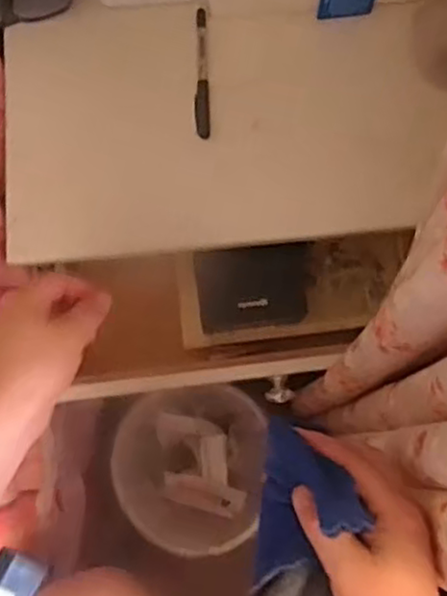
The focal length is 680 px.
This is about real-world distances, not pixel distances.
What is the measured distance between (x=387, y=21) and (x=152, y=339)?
379 mm

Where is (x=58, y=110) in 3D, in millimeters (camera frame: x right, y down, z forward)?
(-160, -183, 641)

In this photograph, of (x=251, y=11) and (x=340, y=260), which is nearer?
(x=251, y=11)

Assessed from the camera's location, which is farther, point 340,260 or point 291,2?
point 340,260

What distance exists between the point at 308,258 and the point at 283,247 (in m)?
0.027

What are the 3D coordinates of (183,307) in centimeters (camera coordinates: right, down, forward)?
(-4.1, 0.7, 68.4)

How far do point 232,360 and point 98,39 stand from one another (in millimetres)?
339

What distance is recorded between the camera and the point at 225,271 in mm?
684

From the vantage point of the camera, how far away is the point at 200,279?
26.91 inches

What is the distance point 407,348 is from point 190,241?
0.981ft

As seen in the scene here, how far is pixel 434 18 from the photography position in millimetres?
557

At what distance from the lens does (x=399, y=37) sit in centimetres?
62.1

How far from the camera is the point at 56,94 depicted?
2.093 ft

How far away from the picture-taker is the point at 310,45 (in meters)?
0.644

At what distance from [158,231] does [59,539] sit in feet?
1.120

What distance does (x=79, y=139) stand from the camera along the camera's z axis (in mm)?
652

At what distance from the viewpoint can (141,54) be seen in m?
0.643

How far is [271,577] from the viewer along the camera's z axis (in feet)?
1.277

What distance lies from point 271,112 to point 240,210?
0.332 ft

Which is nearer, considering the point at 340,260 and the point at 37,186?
the point at 37,186

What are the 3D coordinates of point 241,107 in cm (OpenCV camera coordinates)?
(1.8, -19.1, 66.6)
